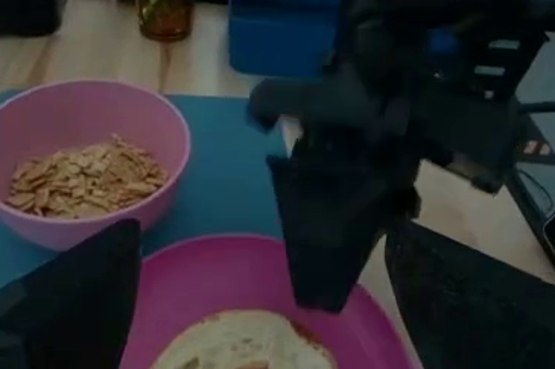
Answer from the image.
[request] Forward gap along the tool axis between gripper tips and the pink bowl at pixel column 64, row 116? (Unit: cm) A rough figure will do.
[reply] 28 cm.
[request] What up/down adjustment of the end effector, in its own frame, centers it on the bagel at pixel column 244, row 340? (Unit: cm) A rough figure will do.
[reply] 14 cm down.
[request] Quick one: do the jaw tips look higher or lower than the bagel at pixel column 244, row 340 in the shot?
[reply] Higher.
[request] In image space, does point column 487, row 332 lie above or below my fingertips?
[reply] Below.
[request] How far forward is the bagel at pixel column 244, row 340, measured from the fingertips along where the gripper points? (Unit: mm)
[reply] 139 mm.
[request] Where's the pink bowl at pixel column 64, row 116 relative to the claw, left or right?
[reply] Left.
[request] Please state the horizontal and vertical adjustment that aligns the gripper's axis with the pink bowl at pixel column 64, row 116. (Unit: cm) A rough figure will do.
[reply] 14 cm to the left, then 4 cm down.
